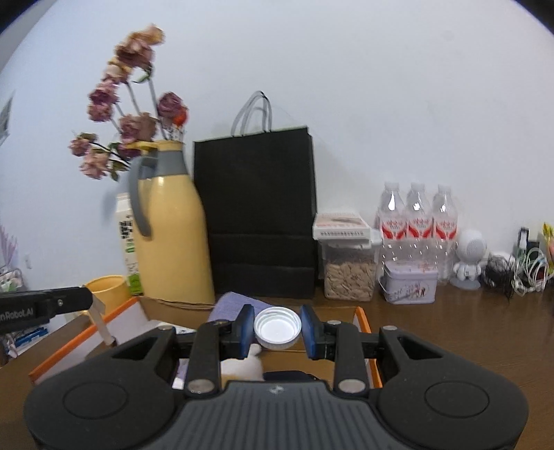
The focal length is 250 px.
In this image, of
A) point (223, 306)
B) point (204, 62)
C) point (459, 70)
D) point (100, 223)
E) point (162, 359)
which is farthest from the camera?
point (100, 223)

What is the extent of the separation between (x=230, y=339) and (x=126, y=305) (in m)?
0.311

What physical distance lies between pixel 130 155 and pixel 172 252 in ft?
0.764

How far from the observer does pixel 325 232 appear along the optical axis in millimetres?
421

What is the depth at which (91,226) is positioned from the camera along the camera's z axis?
757 millimetres

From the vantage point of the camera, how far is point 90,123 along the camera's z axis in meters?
0.655

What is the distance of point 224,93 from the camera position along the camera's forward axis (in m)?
0.544

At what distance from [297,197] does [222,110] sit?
0.317 meters

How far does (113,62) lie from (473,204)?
0.875 meters

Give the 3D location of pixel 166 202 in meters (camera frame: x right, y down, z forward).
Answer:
(-0.178, -0.076, 0.383)

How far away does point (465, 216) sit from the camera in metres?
0.491

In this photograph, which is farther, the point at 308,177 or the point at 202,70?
the point at 202,70

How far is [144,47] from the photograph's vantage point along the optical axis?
0.275 m

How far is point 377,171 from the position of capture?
52.1 cm

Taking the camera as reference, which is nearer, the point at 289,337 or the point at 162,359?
the point at 162,359

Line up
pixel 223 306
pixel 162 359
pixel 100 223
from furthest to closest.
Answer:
pixel 100 223
pixel 223 306
pixel 162 359

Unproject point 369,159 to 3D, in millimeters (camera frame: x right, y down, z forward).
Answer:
(205, -200, 519)

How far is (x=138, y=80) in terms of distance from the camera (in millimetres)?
325

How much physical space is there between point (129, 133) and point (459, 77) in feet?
2.482

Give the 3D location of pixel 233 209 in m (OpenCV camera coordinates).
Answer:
(-0.086, -0.081, 0.507)

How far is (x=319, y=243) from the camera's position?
0.482 m

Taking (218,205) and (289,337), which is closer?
(289,337)

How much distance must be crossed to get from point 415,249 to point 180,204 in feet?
1.530
